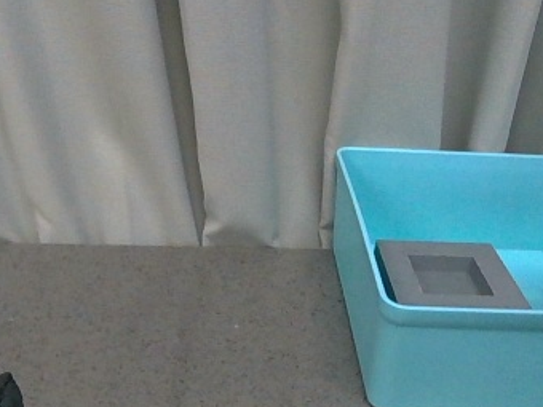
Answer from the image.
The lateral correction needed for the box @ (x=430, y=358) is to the right.
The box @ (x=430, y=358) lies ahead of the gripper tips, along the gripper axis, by 25.2 centimeters.
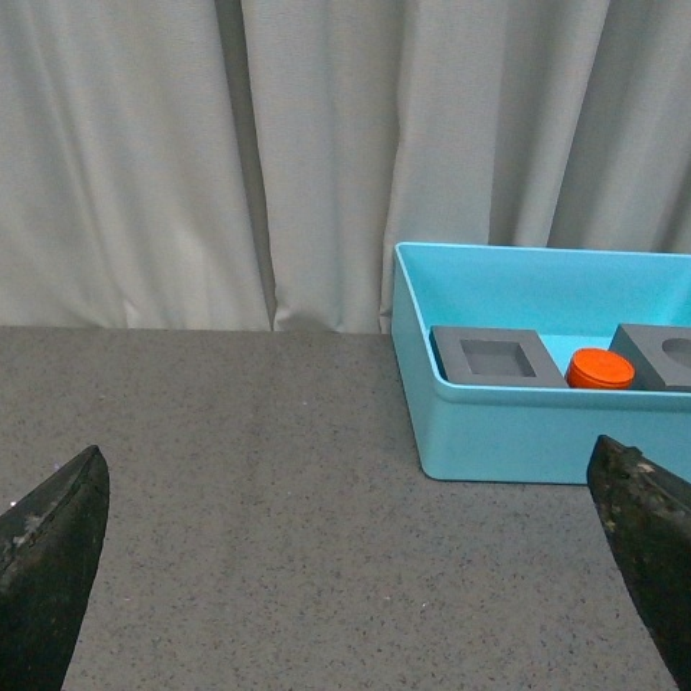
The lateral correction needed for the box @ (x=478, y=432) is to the right.
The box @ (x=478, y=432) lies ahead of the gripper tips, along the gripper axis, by 25.3 centimeters.
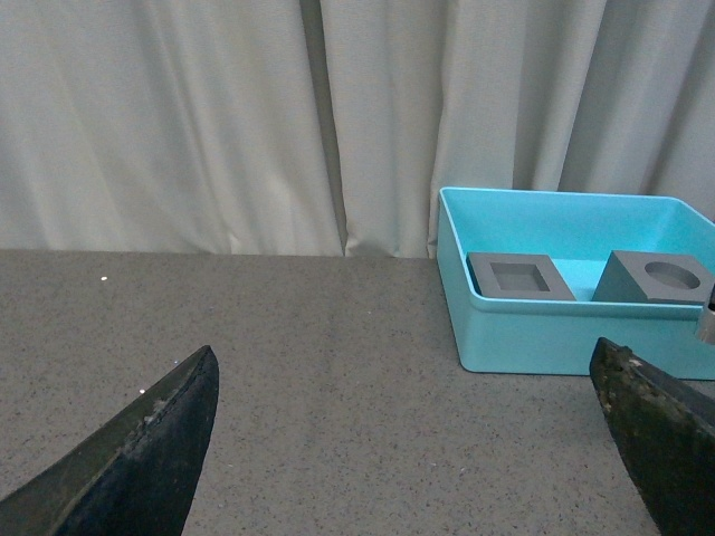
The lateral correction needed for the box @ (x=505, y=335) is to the right.
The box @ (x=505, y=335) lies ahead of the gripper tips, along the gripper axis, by 25.2 centimeters.
